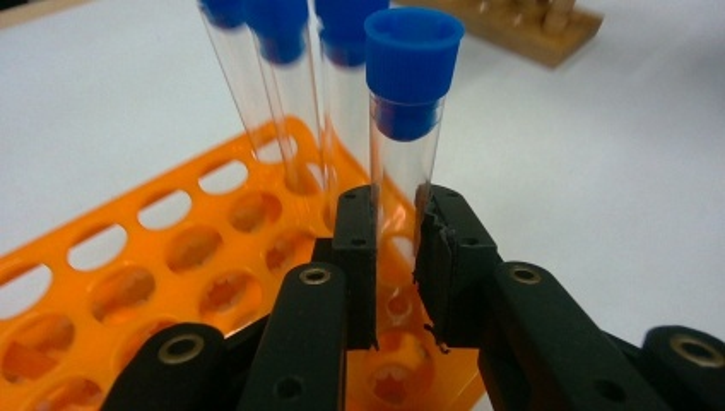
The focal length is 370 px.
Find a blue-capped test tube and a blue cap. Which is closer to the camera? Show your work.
Blue-capped test tube: at (414, 35), depth ≈ 5.6 cm
Blue cap: at (276, 16), depth ≈ 8.4 cm
Comparison: 5.6 < 8.4
Answer: blue-capped test tube
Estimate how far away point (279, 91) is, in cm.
10.3
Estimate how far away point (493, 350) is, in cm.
7.4
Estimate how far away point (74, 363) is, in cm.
9.5
